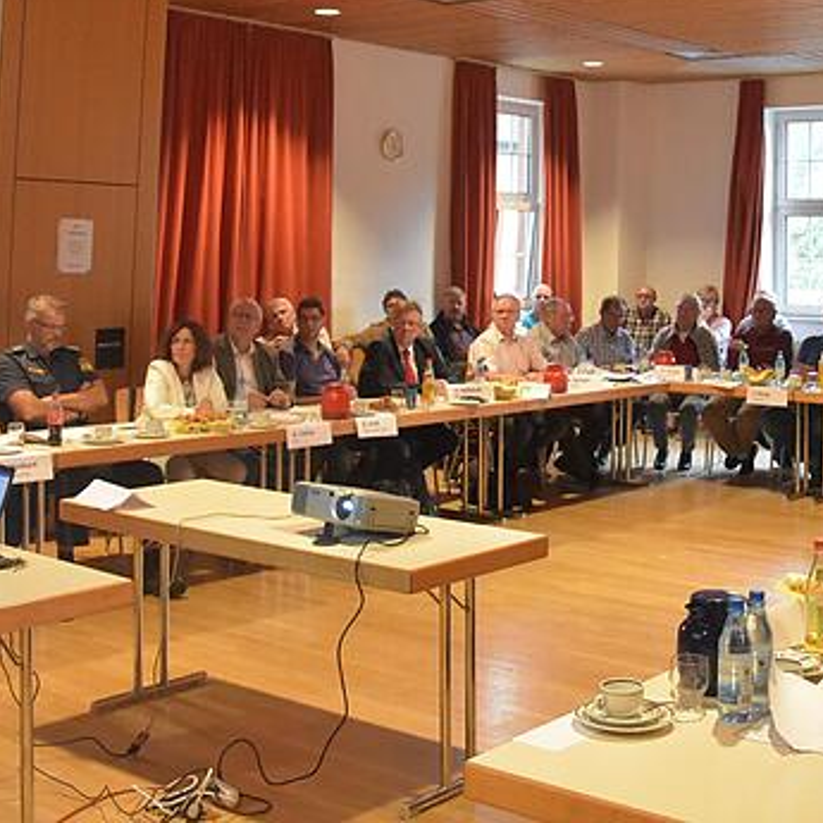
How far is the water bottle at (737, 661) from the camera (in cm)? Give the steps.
Edges: (735, 594), (735, 726)
Real size: about 23.6 cm
Size in pixels = 726 - 594 = 132 px
Focal length: about 1460 px
Distance = focal length * real size / size in pixels = 1460 * 23.6 / 132 = 261.0 cm
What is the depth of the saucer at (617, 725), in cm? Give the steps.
Edges: (574, 720), (673, 717)
Real size: about 17.0 cm
Size in pixels = sqrt((673 - 574)^2 + (720 - 717)^2) = 99 px
Distance = focal length * real size / size in pixels = 1460 * 17.0 / 99 = 250.7 cm
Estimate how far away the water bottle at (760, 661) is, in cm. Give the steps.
Edges: (759, 589), (765, 718)
Real size: about 23.4 cm
Size in pixels = sqrt((765 - 759)^2 + (718 - 589)^2) = 129 px
Distance = focal length * real size / size in pixels = 1460 * 23.4 / 129 = 264.8 cm
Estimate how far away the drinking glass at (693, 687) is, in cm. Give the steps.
Edges: (688, 653), (692, 721)
Real size: about 12.5 cm
Size in pixels = sqrt((692 - 688)^2 + (721 - 653)^2) = 68 px
Distance = focal length * real size / size in pixels = 1460 * 12.5 / 68 = 268.4 cm
